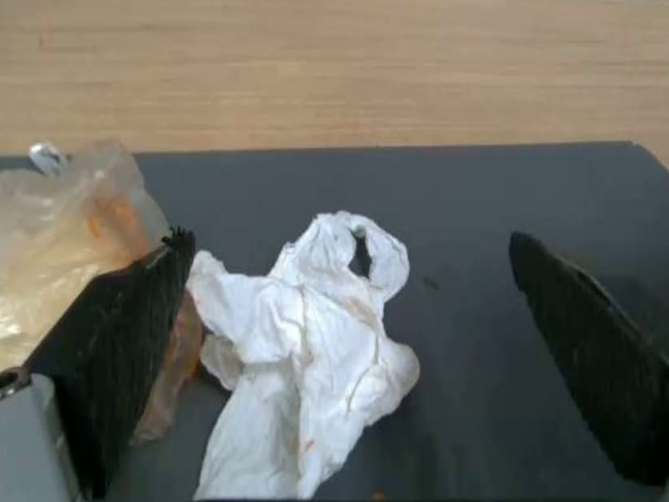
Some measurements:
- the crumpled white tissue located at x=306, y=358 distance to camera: 5.3 inches
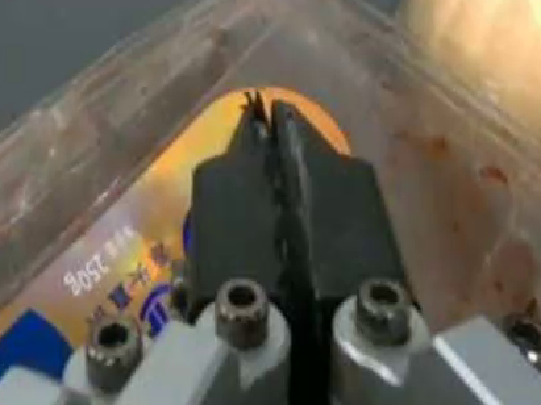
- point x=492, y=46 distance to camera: 6.5 inches
